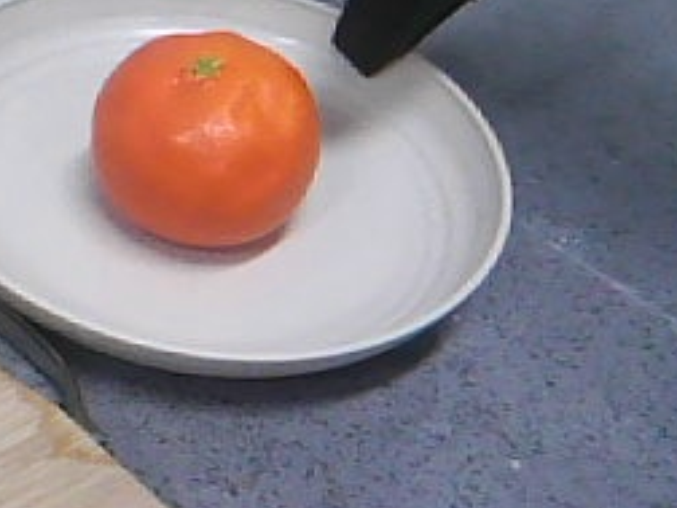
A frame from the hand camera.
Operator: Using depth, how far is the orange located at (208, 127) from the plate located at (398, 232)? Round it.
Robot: ~10 cm
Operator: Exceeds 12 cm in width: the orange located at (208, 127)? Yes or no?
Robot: No
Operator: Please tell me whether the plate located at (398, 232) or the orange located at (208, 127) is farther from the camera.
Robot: I think the plate.
